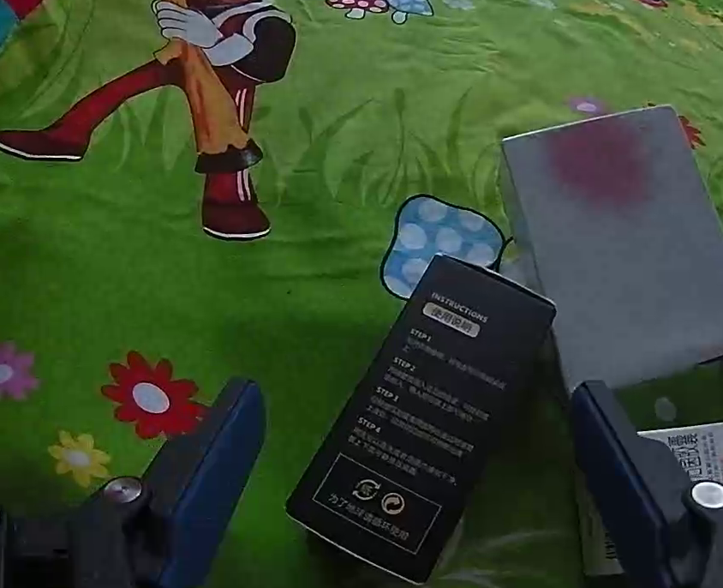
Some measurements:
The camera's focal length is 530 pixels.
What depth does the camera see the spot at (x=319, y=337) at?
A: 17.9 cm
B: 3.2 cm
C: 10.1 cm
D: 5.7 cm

A

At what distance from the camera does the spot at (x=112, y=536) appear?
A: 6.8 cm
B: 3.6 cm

A

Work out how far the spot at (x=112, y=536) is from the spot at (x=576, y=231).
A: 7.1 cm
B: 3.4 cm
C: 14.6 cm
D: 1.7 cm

C

